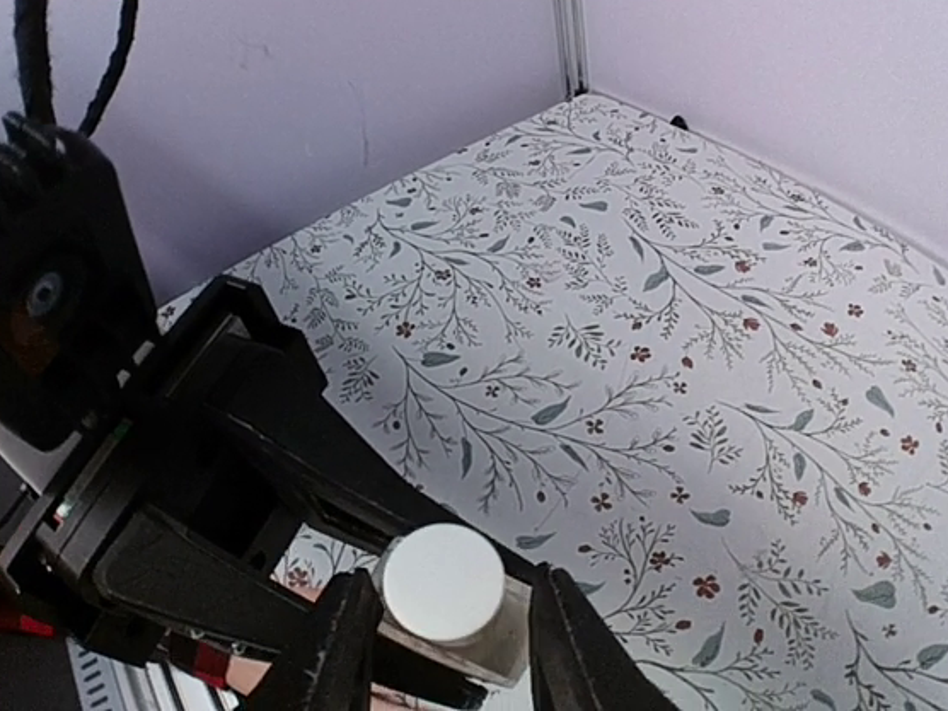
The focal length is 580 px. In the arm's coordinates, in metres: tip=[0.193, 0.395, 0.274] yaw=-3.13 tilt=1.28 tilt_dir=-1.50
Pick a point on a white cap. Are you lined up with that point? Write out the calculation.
White cap: pixel (444, 578)
Going straight down, the gripper lands at: (448, 595)
Offset right in the picture ≈ 0.005 m
Offset up in the picture ≈ -0.008 m (measured parallel to the ground, though from here the point appears above the landing spot)
Picture right, in the arm's axes = (cos(yaw), sin(yaw)) = (cos(-3.13), sin(-3.13)) = (-1.000, -0.012)
Picture up, in the arm's axes = (-sin(yaw), cos(yaw)) = (0.012, -1.000)
Move = offset right · picture right + offset up · picture up = 0.005 · (-1.000, -0.012) + (-0.008) · (0.012, -1.000) = (-0.005, 0.008) m
Goal = tip + move = (0.193, 0.395) + (-0.005, 0.008) = (0.188, 0.403) m
Distance to move = √((-0.005)² + 0.008²) = 0.009 m
Lined up (within 0.02 m)? 0.009 < 0.02, so yes
